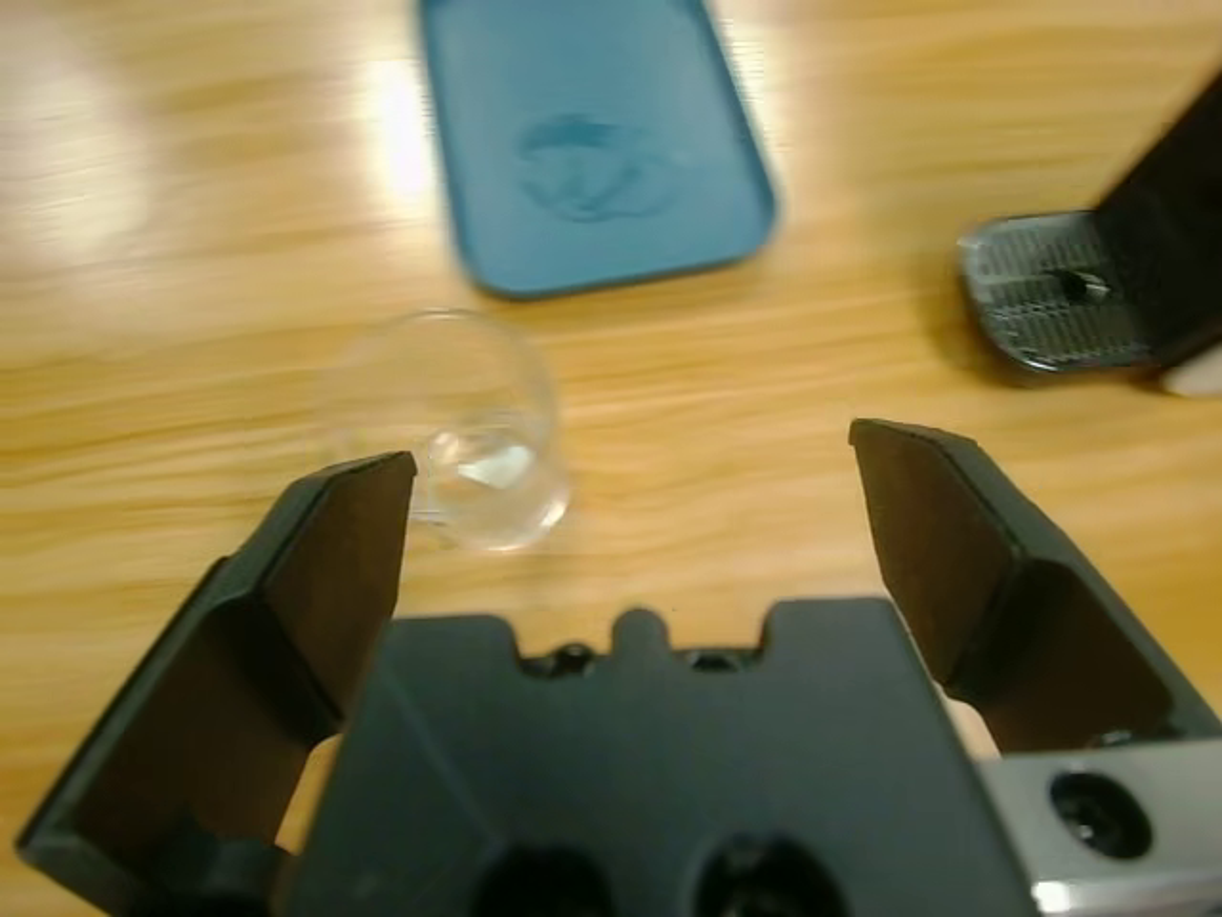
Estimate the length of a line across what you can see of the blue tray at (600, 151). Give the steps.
Physical span ≈ 16.8 cm
Edges: (441, 154), (741, 108)
Span in the image = sqrt((741 - 441)^2 + (154 - 108)^2) = 304 px
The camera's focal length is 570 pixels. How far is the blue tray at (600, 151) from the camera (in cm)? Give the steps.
Depth = focal length * physical span / span in the image = 570 * 16.8 / 304 = 31.5 cm
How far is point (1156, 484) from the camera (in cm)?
26.8
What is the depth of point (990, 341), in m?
0.263
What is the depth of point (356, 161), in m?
0.306
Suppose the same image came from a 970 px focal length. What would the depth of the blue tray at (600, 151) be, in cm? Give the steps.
Depth = focal length * physical span / span in the image = 970 * 16.8 / 304 = 53.6 cm
